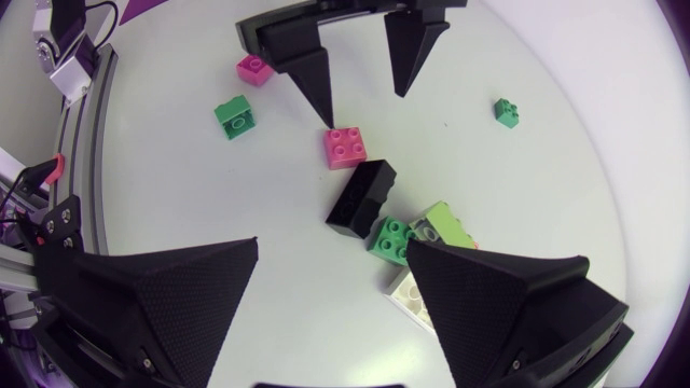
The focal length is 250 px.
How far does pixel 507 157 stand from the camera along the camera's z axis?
0.854 feet

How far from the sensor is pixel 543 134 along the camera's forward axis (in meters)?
0.296

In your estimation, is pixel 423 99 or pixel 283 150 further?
pixel 423 99

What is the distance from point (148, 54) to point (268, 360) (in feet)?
1.391

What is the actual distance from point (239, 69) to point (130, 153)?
0.156 metres

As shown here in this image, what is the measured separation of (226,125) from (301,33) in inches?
5.26

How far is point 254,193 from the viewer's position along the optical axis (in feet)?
0.676

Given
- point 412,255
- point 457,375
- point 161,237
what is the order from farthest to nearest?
point 161,237 → point 412,255 → point 457,375

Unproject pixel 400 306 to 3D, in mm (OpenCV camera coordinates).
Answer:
(55, 107, 186)

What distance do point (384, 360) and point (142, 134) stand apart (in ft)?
1.097

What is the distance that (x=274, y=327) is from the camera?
168mm

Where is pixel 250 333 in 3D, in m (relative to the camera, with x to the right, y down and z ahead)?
(-0.069, 0.123, 0.163)

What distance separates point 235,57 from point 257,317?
28.7 centimetres

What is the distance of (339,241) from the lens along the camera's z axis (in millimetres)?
201

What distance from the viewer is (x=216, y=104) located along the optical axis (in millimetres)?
234

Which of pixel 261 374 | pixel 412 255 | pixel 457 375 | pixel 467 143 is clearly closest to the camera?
pixel 457 375

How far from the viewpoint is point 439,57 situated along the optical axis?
12.21 inches

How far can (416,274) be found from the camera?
100 millimetres

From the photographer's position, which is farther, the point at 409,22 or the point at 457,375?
the point at 409,22

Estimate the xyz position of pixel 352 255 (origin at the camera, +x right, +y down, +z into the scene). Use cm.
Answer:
(1.3, 6.2, 19.8)

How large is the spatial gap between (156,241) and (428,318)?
0.245m

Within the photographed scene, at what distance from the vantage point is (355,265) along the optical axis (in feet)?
0.640

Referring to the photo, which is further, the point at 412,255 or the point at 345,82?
the point at 345,82
